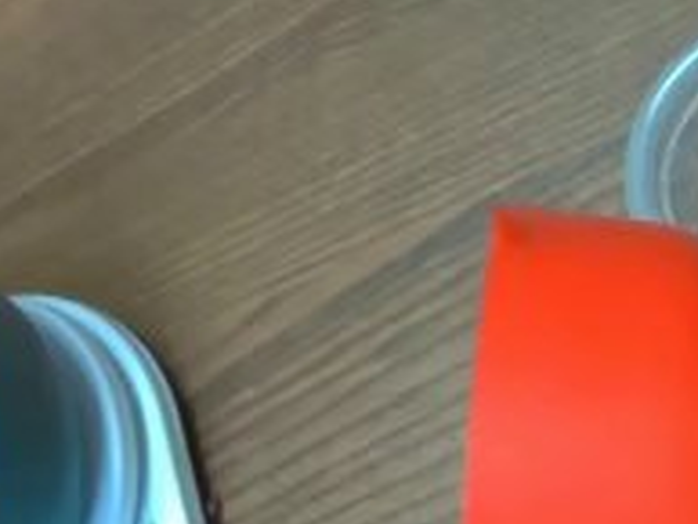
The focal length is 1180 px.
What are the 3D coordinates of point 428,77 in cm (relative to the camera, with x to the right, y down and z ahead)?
(2.9, -6.3, 41.8)

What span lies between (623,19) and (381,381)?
0.143 metres

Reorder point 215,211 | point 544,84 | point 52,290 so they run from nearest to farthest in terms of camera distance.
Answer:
1. point 544,84
2. point 215,211
3. point 52,290

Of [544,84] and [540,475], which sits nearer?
[540,475]

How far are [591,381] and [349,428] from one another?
0.301 metres

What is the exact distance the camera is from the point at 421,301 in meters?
0.393

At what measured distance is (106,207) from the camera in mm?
475

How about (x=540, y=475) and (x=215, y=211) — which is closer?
(x=540, y=475)

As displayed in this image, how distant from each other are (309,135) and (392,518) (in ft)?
0.475

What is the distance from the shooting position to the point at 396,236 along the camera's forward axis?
405 millimetres

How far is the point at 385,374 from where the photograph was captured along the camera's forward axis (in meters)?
0.392

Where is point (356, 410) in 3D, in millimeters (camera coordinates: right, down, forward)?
(3, 50, 393)

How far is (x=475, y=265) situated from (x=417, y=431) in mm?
58

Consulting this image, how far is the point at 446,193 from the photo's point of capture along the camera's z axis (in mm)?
401

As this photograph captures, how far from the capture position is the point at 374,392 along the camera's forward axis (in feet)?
1.286

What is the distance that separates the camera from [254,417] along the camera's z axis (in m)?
0.412

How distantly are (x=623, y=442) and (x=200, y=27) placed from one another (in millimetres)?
406

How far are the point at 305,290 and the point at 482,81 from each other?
0.095 meters

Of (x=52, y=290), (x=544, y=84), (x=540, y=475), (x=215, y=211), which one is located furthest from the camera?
(x=52, y=290)

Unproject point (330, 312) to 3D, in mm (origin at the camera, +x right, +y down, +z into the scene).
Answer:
(-5, 18, 410)

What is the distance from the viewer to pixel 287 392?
409 millimetres

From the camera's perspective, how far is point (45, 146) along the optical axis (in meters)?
0.502
